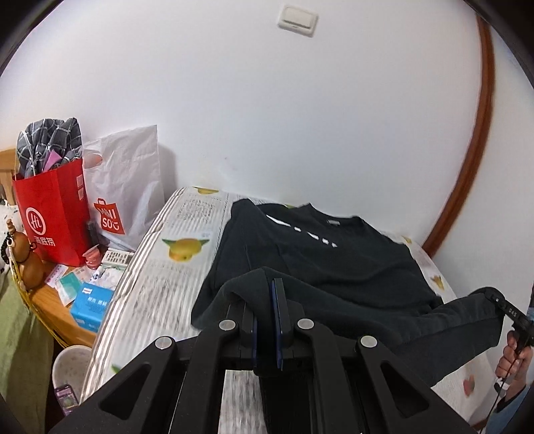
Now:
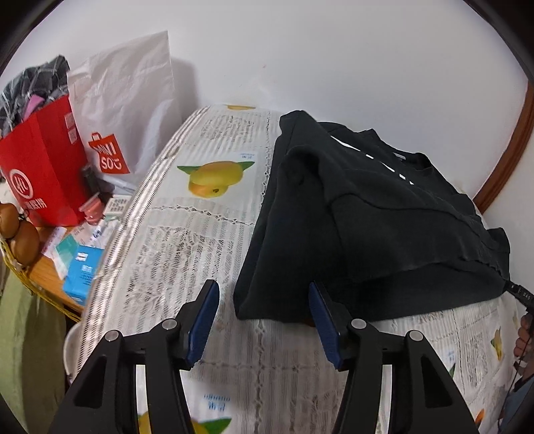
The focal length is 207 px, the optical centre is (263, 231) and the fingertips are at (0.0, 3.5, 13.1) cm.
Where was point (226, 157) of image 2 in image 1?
[192, 235]
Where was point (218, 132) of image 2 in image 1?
[189, 214]
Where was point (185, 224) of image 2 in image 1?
[166, 276]
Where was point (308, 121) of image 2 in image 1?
[249, 208]
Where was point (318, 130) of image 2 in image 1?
[257, 213]
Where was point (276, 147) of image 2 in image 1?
[225, 229]
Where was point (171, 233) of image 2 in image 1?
[158, 280]
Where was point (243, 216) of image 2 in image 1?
[200, 274]
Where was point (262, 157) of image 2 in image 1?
[215, 236]
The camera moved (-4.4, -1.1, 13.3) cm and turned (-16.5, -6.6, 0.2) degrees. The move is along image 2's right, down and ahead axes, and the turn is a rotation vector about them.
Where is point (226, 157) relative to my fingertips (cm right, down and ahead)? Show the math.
In image 1: (192, 235)
Lens distortion: too large to triangulate
Estimated depth ≈ 23.2 cm
Right of the camera ≈ -4.5 cm
Down from the camera ≈ -8.8 cm
Offset = (right, down, depth) − fingertips = (-4.5, -8.8, 23.2) − (0.0, 3.5, 13.1) = (-4.5, -12.3, 10.1) cm
If I closed now, would that point be between the fingertips? no
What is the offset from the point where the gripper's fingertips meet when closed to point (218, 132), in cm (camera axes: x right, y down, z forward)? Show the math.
In image 1: (189, 214)
Lens distortion: too large to triangulate
Estimated depth ≈ 27.0 cm
Right of the camera ≈ -6.6 cm
Down from the camera ≈ -14.3 cm
Offset = (right, down, depth) − fingertips = (-6.6, -14.3, 27.0) − (0.0, 3.5, 13.1) = (-6.6, -17.8, 13.9) cm
If I closed now, would that point be between the fingertips? no
